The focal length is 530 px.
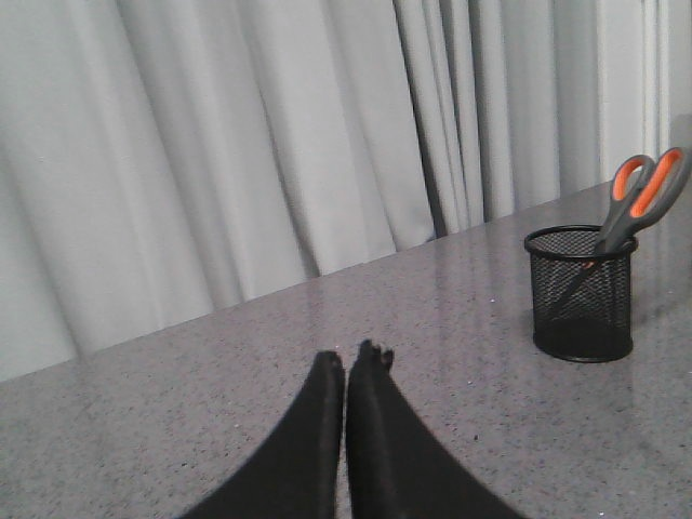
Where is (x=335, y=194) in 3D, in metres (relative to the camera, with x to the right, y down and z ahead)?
(-0.015, -0.060, 0.729)

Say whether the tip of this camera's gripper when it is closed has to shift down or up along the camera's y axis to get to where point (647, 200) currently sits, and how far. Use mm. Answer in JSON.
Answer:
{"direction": "up", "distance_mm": 64}

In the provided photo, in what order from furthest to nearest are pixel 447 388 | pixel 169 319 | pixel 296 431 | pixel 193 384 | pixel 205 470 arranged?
pixel 169 319
pixel 193 384
pixel 447 388
pixel 205 470
pixel 296 431

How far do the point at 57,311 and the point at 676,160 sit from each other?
619mm

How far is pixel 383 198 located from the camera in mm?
818

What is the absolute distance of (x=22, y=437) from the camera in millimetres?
459

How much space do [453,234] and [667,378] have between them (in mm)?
449

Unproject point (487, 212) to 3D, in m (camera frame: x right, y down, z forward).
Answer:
(0.239, -0.044, 0.908)

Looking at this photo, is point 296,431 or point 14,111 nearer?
point 296,431

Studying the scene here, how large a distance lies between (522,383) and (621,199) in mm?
181

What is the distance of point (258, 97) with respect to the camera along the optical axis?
675mm

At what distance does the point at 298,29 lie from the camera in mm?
658

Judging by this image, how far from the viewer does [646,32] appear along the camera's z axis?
983mm

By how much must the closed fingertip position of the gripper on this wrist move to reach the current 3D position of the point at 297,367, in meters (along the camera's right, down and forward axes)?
(-0.046, 0.091, 0.395)

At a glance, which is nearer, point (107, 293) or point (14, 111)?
point (14, 111)

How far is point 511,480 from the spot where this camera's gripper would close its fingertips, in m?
0.274

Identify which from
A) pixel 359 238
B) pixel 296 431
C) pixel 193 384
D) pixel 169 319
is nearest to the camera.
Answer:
pixel 296 431

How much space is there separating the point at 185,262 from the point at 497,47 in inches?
22.27

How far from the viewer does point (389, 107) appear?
30.89 inches

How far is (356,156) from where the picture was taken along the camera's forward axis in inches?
28.59

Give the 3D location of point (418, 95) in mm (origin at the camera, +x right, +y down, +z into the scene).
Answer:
(107, -211, 791)

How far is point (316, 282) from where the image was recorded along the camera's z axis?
71.8 centimetres

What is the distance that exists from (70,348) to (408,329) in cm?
37.4

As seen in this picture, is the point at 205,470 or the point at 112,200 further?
the point at 112,200

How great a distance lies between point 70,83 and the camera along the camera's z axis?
0.554 meters

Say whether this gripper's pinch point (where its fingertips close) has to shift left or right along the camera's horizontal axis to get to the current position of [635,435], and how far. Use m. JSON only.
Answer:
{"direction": "right", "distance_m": 0.195}

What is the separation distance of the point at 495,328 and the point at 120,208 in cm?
42.1
